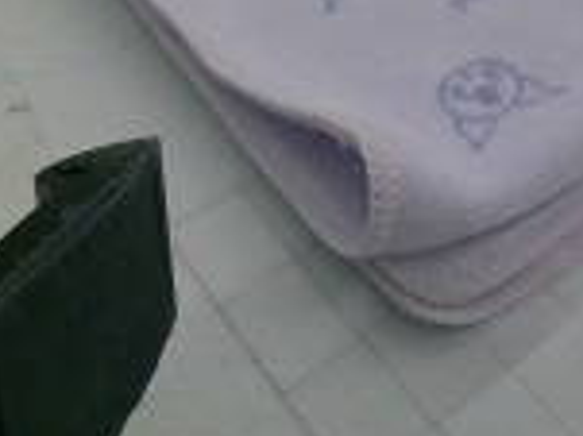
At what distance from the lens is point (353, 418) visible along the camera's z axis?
0.169 metres

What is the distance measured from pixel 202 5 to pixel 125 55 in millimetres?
29

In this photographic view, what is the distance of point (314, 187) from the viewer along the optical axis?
0.180m

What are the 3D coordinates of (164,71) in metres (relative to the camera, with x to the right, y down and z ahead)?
(-0.032, -0.038, 0.223)

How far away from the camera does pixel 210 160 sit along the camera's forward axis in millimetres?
206

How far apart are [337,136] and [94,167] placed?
0.074 m

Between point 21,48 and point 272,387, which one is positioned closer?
point 272,387

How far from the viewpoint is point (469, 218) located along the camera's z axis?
0.541ft

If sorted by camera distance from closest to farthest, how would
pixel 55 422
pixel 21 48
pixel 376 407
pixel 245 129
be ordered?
pixel 55 422
pixel 376 407
pixel 245 129
pixel 21 48

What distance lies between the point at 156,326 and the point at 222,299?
0.278ft

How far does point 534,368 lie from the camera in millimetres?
171

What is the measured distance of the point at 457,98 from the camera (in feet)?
0.608

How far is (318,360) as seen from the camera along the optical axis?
176mm

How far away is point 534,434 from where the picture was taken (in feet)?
0.537

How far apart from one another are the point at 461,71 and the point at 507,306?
0.181 ft

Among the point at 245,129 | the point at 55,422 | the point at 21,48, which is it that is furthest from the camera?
the point at 21,48

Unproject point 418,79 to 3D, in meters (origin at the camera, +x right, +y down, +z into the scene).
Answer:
(0.030, -0.032, 0.190)

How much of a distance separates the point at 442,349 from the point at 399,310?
0.012m

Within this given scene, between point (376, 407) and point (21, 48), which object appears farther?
point (21, 48)

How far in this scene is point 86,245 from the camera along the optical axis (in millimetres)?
85

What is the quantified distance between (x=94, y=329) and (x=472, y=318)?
105 mm

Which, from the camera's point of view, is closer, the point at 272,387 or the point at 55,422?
the point at 55,422

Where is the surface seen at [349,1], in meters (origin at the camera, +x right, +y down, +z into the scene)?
(0.015, -0.054, 0.208)
